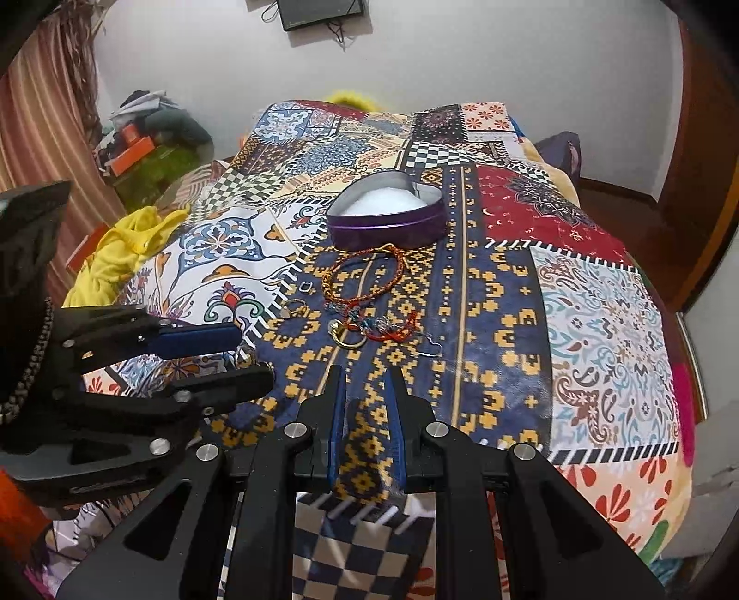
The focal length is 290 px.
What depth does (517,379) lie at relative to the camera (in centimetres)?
12.9

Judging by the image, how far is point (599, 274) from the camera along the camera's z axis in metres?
0.166

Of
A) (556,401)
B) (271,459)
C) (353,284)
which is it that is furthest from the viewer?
(353,284)

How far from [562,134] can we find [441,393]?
4.964 feet

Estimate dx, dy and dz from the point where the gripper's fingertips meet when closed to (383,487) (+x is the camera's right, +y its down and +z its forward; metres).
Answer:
(0.009, 0.045, -0.020)

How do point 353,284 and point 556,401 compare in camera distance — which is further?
point 353,284

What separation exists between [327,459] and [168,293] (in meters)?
0.220

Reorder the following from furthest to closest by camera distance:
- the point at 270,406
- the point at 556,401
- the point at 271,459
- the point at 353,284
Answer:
the point at 353,284, the point at 270,406, the point at 556,401, the point at 271,459

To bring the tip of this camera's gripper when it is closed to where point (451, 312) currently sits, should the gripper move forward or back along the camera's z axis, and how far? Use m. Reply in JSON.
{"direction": "forward", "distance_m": 0.039}

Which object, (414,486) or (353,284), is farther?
(353,284)

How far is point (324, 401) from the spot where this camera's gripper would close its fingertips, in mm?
38

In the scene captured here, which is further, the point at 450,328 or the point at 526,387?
the point at 450,328

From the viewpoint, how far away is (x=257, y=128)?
22.64 inches

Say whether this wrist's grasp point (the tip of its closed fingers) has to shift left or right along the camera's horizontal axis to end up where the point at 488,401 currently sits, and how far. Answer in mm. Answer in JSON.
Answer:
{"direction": "right", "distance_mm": 64}

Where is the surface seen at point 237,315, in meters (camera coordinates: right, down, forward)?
(-0.091, 0.008, 0.197)

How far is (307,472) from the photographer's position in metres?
0.065

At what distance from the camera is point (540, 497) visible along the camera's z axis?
0.156 ft

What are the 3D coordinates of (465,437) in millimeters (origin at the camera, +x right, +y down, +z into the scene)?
(31, 39, 74)

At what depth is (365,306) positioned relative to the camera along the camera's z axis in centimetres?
19.2

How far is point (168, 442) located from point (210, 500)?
0.040 m

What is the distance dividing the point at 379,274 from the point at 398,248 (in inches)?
1.29

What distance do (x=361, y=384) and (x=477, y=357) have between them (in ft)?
0.213

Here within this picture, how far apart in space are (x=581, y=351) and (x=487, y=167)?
0.875 ft

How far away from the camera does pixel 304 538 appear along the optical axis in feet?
0.312

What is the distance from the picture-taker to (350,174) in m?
0.344

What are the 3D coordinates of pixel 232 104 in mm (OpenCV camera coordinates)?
(-737, -1164, 1225)

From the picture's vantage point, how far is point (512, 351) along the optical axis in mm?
139
